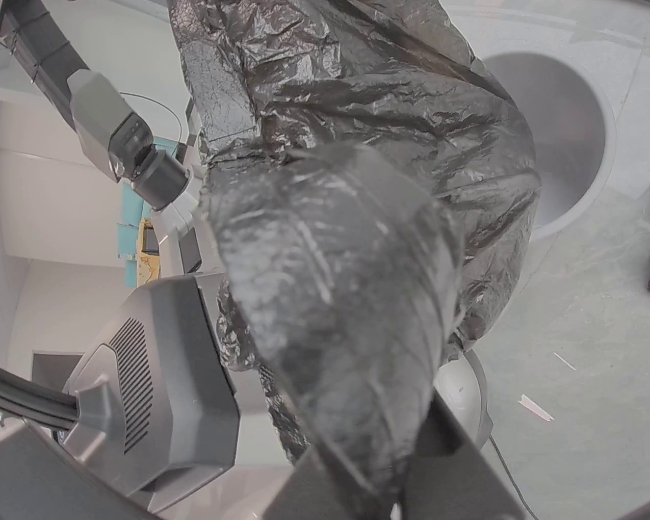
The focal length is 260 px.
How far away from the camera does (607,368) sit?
0.272 metres

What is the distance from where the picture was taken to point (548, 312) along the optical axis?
35.6 cm

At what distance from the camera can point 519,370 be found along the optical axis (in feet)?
1.295

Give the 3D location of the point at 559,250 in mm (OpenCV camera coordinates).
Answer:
(393, -1, 338)

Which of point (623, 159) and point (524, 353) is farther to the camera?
point (524, 353)

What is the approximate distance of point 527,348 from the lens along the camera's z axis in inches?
15.18

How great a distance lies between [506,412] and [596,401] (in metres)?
0.172

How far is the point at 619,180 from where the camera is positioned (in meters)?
0.243

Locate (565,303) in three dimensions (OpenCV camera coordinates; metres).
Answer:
(0.397, 0.092, 0.334)

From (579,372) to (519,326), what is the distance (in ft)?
0.463

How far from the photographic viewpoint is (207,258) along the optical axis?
0.327m

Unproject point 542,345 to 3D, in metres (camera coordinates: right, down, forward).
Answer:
(0.372, 0.171, 0.364)

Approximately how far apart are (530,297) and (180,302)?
0.507m

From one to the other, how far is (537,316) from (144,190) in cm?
67.5

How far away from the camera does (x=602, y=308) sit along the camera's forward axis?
0.283 meters

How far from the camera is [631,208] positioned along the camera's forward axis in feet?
0.766

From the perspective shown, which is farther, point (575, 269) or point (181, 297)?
point (575, 269)

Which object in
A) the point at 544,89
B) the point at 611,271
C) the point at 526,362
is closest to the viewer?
the point at 544,89

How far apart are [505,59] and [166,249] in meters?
0.516

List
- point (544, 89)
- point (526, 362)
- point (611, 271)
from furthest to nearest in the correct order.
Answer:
point (526, 362) → point (611, 271) → point (544, 89)

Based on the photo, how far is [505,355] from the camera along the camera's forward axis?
41.7 cm

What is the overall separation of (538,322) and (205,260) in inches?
20.92

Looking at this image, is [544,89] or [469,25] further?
[469,25]
